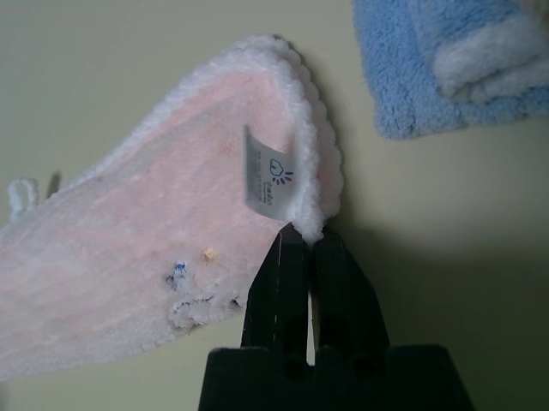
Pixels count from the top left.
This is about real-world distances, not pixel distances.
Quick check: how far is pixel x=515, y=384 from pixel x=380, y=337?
Straight line: 4.2 cm.
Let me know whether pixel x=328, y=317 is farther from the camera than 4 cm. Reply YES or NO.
YES
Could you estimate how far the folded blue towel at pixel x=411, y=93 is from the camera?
About 8.8 cm.
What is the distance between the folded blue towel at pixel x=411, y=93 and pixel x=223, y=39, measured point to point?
roughly 10.9 cm
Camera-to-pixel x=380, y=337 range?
Around 7.5 cm.
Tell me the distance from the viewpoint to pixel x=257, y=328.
It's roughly 7.8 cm from the lens.
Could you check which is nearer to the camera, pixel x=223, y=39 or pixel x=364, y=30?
It looks like pixel x=364, y=30 is nearer.
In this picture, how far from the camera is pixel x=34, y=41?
That's 32.0 cm.
